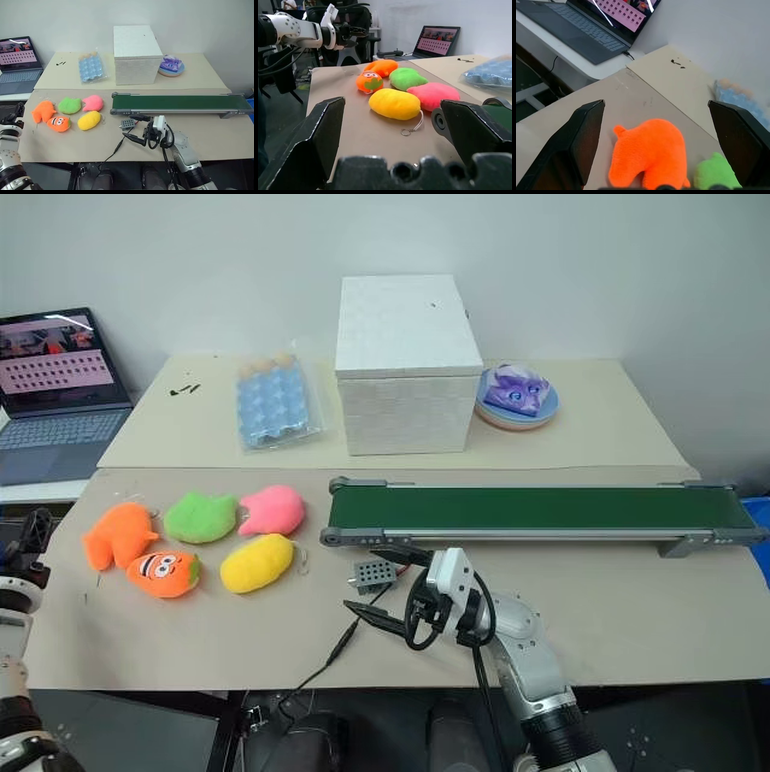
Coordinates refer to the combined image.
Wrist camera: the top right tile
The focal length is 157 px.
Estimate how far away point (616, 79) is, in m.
0.313
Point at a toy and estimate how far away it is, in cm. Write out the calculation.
Location: (651, 152)
Opposite edges: (612, 155), (686, 153)
Apparent span = √((686 - 612)² + (155 - 153)²) = 74 px
Real span ≈ 9.4 cm
Distance from the camera = focal length · real span / apparent span = 157 · 9.4 / 74 = 19.9 cm
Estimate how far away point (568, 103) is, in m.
0.217
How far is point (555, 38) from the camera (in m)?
0.420
